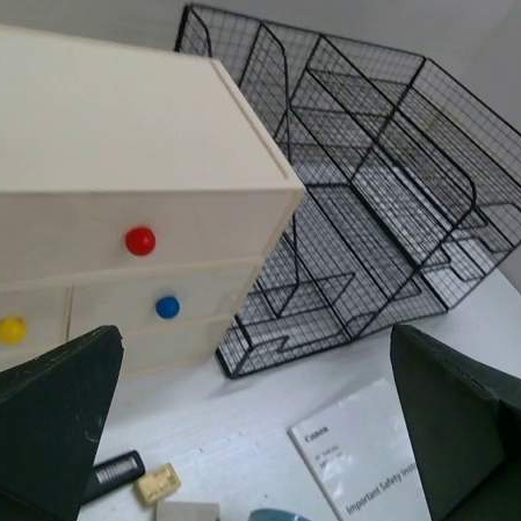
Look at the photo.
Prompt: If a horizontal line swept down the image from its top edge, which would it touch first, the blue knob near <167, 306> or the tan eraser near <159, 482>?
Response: The blue knob

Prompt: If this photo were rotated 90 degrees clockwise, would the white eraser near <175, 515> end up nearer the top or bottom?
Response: Top

